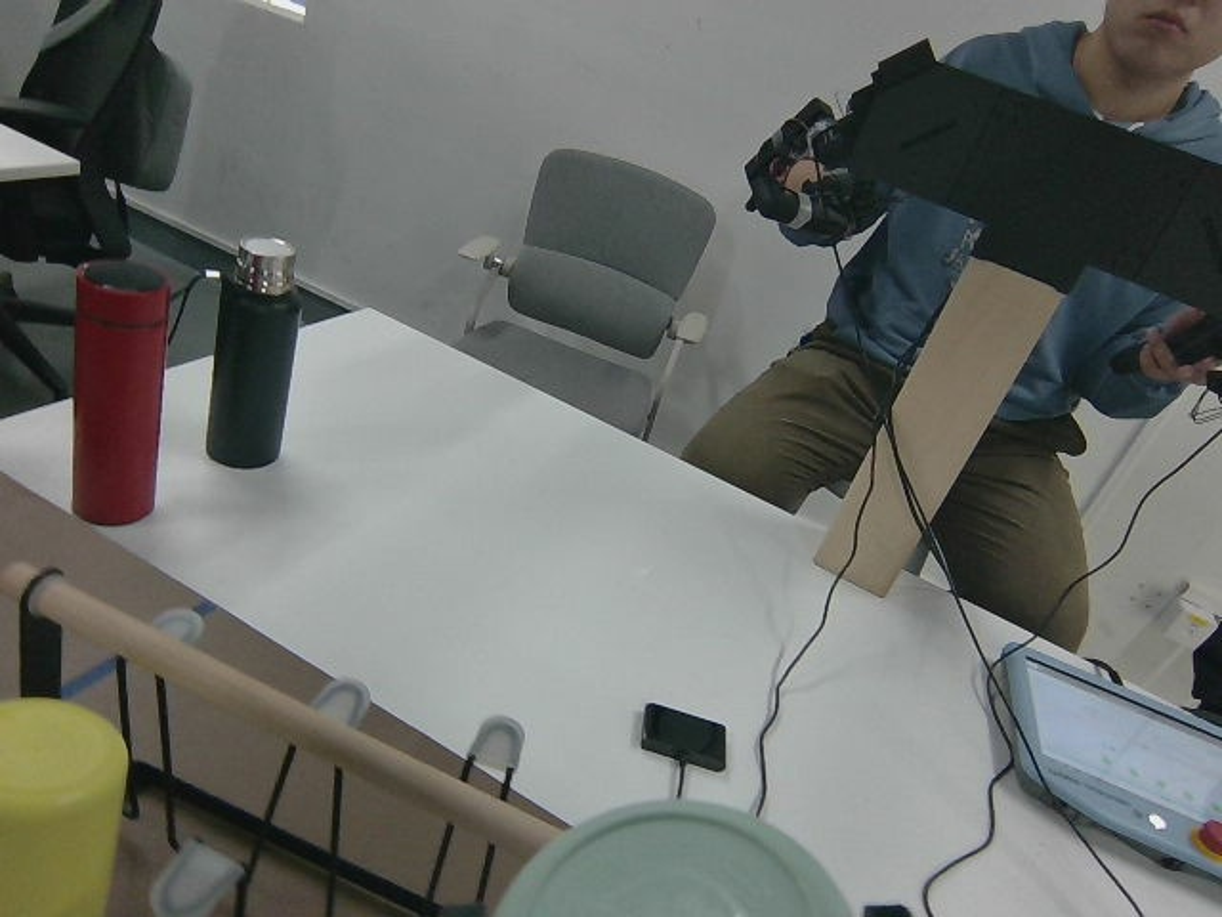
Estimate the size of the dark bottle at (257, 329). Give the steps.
Physical span ≈ 23.0 cm
Endpoints: (243, 467), (267, 239)
Apparent span = sqrt((267 - 243)^2 + (467 - 239)^2) = 229 px
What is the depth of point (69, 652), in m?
0.521
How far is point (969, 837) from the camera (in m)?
0.761
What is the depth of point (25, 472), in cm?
78.3
